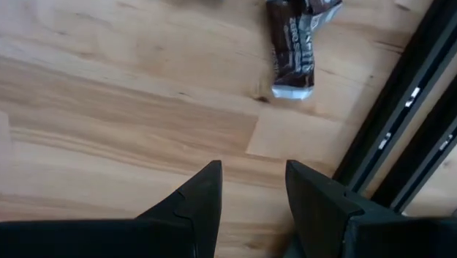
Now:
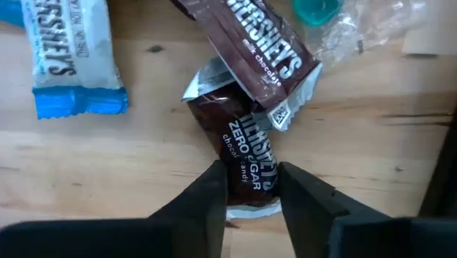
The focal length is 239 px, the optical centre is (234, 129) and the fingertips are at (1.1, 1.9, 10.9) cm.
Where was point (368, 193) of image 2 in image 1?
[350, 89]
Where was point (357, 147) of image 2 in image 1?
[355, 57]
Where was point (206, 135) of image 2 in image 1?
[268, 26]
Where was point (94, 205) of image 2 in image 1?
[168, 69]
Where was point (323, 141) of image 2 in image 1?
[338, 48]
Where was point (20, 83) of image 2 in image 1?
out of view
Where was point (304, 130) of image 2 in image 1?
[330, 39]
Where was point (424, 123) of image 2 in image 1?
[391, 50]
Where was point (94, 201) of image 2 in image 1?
[169, 65]
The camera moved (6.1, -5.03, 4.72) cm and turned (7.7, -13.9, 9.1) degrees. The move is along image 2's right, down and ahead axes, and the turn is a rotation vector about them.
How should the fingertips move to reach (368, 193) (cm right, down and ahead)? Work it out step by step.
Same point in image 1: (350, 89)
Lens distortion: small
Without the rotation = (350, 89) rotated by (-7.7, 13.9, -9.1) degrees = (422, 92)
Disparity in y = 92 - 193 = -101 px
Pixels from centre = 92 - 129 = -37 px
Depth = (focal length · move down - pixels from centre · move ahead) / disparity = (239 · (-5.03) - (-37) · 4.72) / (-101) = (-1202.17 - (-174.64)) / (-101) = -1027.53 / (-101) = 10.2 cm
Right of the camera = (x - centre x) · depth / focal length = (368 - 234) · 10.2 / 239 = 5.7 cm
Down from the camera = (y - centre y) · depth / focal length = (193 - 129) · 10.2 / 239 = 2.7 cm
Offset = (right, down, depth) - fingertips = (5.7, 2.7, 10.2) - (1.1, 1.9, 10.9) = (4.6, 0.8, -0.7) cm
Between the fingers? maybe
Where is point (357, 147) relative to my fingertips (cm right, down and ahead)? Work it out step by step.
Same point in image 1: (355, 57)
Lens distortion: small
Without the rotation = (355, 57) rotated by (-7.7, 13.9, -9.1) degrees = (419, 57)
Disparity in y = 57 - 147 = -90 px
Pixels from centre = 57 - 129 = -72 px
Depth = (focal length · move down - pixels from centre · move ahead) / disparity = (239 · (-5.03) - (-72) · 4.72) / (-90) = (-1202.17 - (-339.84)) / (-90) = -862.33 / (-90) = 9.6 cm
Right of the camera = (x - centre x) · depth / focal length = (357 - 234) · 9.6 / 239 = 4.9 cm
Down from the camera = (y - centre y) · depth / focal length = (147 - 129) · 9.6 / 239 = 0.7 cm
Offset = (right, down, depth) - fingertips = (4.9, 0.7, 9.6) - (1.1, 1.9, 10.9) = (3.8, -1.2, -1.3) cm
Between the fingers? maybe
